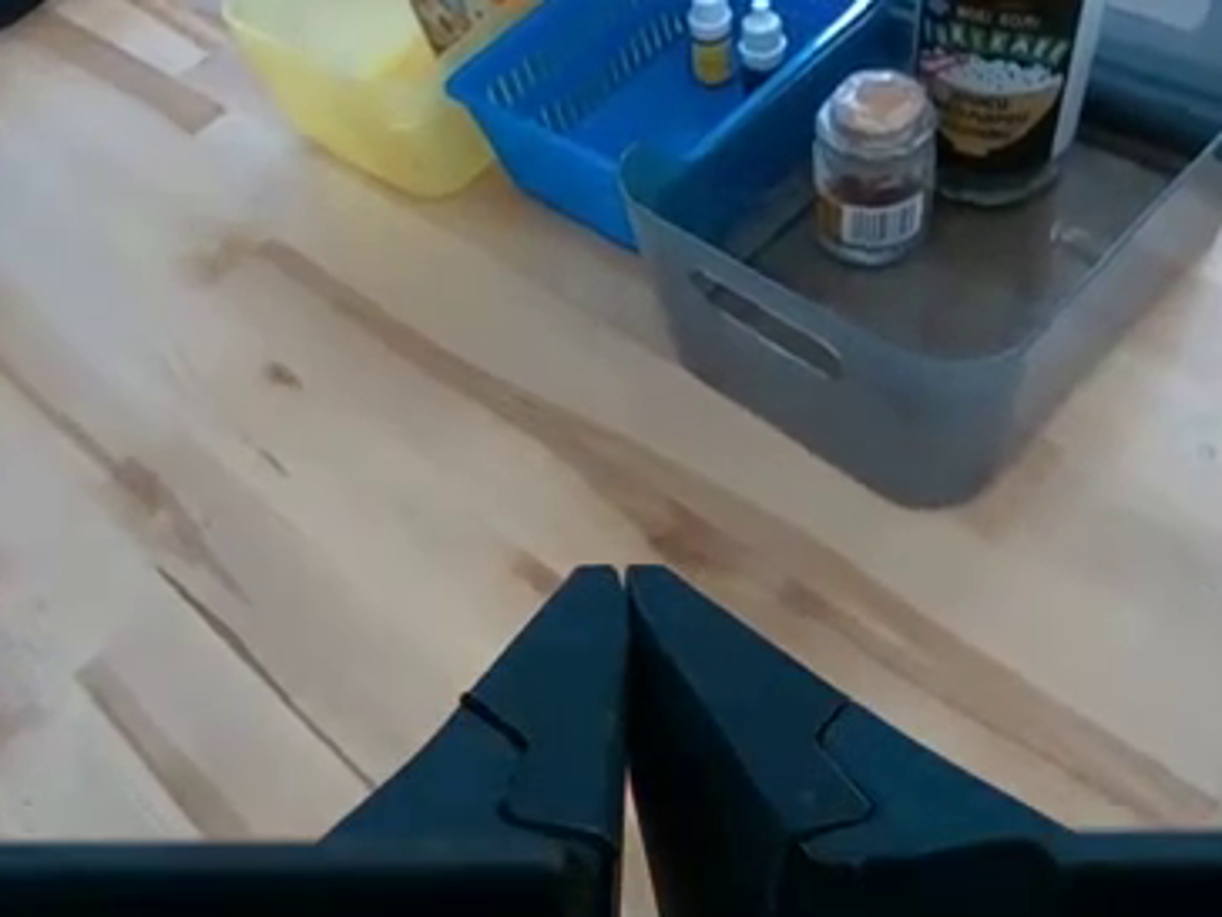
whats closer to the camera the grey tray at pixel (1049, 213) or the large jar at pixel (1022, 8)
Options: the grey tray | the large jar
the large jar
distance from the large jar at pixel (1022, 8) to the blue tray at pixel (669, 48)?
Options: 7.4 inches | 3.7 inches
7.4 inches
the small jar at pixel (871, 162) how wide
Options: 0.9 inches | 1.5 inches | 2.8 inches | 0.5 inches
1.5 inches
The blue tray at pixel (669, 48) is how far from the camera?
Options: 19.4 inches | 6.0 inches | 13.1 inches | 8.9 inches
19.4 inches
